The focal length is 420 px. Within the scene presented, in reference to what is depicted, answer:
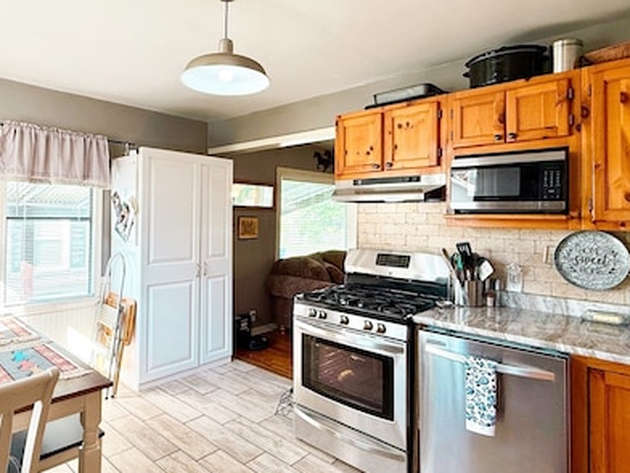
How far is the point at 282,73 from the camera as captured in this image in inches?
118

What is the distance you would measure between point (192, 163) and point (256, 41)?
1.62 meters

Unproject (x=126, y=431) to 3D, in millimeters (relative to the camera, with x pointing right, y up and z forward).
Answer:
(-1307, -1325, 2786)

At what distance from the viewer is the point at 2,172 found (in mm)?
2915

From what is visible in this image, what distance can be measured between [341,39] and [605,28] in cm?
141

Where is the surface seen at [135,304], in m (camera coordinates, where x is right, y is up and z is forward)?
(-1.42, -0.53, 3.13)

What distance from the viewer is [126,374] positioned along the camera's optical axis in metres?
3.54

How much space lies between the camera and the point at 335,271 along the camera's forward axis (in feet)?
18.4

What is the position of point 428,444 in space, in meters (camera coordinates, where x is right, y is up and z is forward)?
(0.57, -1.09, 2.38)

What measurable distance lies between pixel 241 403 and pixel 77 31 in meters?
2.87

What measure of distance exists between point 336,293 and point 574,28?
2.08 m

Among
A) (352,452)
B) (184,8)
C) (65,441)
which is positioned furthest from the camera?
(352,452)

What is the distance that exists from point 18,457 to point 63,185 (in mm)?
2464

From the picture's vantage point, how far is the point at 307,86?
3.33 m

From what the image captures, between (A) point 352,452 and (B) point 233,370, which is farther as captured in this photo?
(B) point 233,370

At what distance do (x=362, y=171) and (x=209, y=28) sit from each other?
1.39 metres

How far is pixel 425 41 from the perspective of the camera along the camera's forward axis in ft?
8.33

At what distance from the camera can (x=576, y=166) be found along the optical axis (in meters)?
2.33

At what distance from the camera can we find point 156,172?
3446 mm

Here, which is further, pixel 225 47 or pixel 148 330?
pixel 148 330

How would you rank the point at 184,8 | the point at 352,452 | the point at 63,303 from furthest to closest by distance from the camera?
the point at 63,303 > the point at 352,452 > the point at 184,8

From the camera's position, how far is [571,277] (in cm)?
259

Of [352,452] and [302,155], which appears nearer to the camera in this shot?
[352,452]
